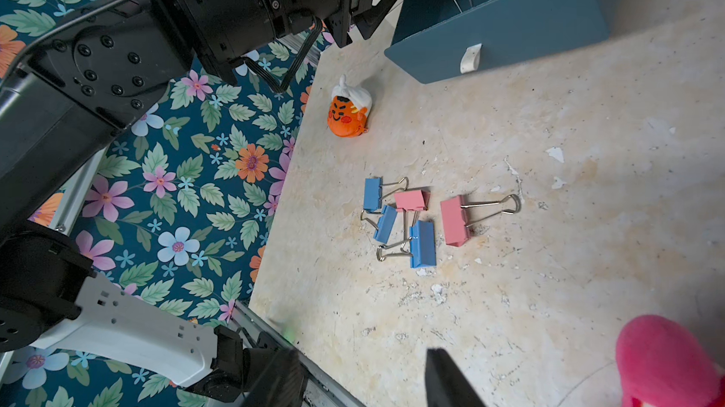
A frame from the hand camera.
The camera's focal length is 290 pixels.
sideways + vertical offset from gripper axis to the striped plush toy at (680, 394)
Right 154 mm, then down 52 mm.
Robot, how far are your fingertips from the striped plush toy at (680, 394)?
164 mm.
